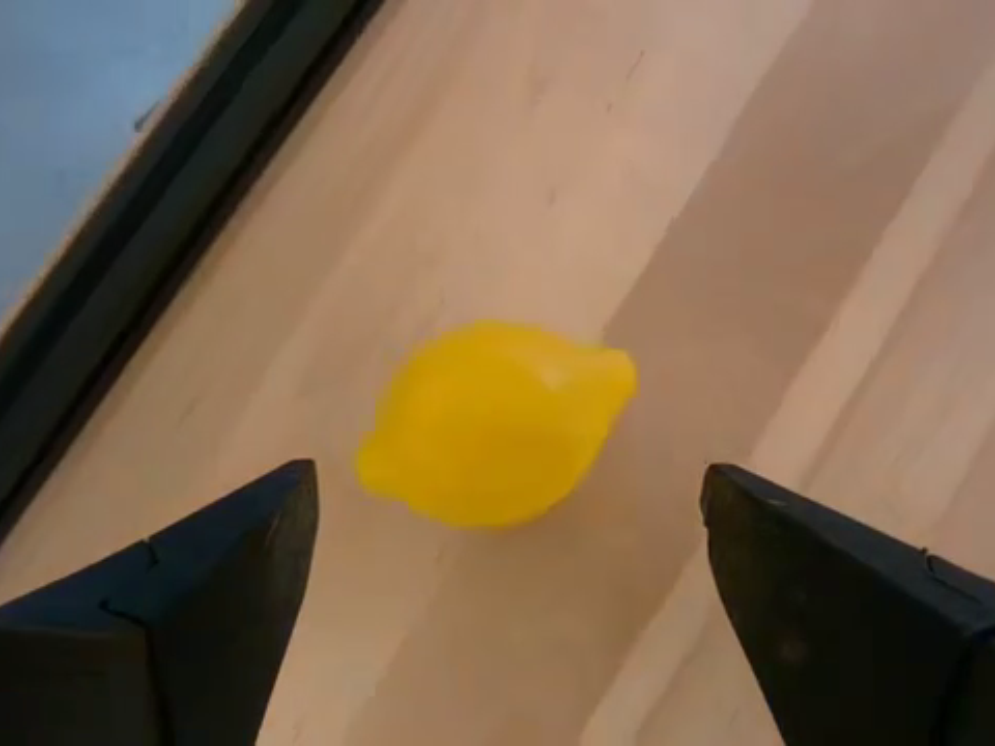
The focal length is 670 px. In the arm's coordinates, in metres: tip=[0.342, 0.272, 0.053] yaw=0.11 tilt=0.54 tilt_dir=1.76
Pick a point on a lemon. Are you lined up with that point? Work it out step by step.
Lemon: at (494, 421)
Going straight down, the gripper lands at: (504, 499)
Gap right in the picture ≈ -0.002 m
Gap up in the picture ≈ 0.015 m
Picture right, in the arm's axes = (cos(yaw), sin(yaw)) = (cos(0.11), sin(0.11)) = (0.994, 0.110)
Picture up, in the arm's axes = (-sin(yaw), cos(yaw)) = (-0.110, 0.994)
Move = gap right · picture right + gap up · picture up = -0.002 · (0.994, 0.110) + 0.015 · (-0.110, 0.994) = (-0.004, 0.015) m
Target = tip + move = (0.342, 0.272) + (-0.004, 0.015) = (0.338, 0.287) m
Distance to move = √((-0.004)² + 0.015²) = 0.016 m
Lined up (within 0.02 m)? 0.016 < 0.02, so yes
